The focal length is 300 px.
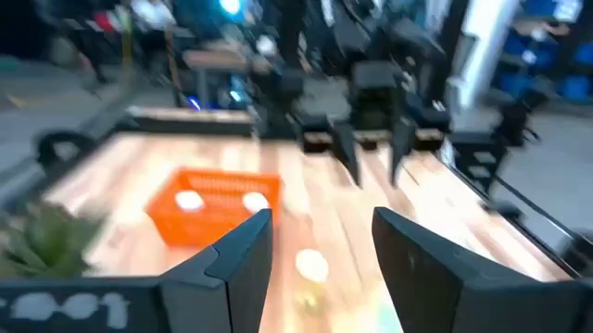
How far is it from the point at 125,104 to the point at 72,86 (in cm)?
110.8

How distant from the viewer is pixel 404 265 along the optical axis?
0.08 metres

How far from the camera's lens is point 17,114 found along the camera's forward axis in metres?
2.96

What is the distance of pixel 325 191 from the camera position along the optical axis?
1.705 ft

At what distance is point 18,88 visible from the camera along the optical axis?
3653mm

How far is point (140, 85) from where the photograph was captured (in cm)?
407.6

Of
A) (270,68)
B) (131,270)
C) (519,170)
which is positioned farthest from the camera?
(519,170)

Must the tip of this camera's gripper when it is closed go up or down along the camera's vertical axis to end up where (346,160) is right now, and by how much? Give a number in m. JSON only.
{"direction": "up", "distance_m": 0.030}

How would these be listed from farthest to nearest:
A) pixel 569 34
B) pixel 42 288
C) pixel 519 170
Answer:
pixel 569 34 → pixel 519 170 → pixel 42 288

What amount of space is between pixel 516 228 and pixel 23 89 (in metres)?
5.04

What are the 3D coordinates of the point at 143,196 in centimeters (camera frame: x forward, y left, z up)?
(46.3, 24.1, -4.3)

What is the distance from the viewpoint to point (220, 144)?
2.170 feet

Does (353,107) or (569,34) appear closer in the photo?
(353,107)

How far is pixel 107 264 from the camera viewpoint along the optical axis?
33.8 centimetres

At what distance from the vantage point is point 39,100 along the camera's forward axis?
337.1cm

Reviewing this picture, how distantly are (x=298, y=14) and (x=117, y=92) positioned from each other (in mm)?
4053

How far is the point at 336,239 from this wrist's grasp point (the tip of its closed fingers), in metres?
0.31

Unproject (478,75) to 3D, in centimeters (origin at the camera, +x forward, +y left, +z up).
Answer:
(396.5, -240.1, 125.2)

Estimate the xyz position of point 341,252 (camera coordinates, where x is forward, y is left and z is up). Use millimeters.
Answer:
(386, -55, -107)

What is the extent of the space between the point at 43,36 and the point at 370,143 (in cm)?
541.1

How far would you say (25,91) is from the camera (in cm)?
360.6

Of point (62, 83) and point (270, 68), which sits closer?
point (270, 68)

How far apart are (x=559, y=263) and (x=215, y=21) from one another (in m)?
3.60

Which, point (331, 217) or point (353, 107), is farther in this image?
point (331, 217)

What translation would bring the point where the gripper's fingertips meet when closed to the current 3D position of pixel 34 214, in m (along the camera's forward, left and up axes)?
(0.135, 0.228, -0.018)

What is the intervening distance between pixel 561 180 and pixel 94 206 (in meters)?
3.14

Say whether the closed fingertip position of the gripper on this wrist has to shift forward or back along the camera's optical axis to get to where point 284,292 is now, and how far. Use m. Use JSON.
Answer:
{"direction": "forward", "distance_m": 0.214}
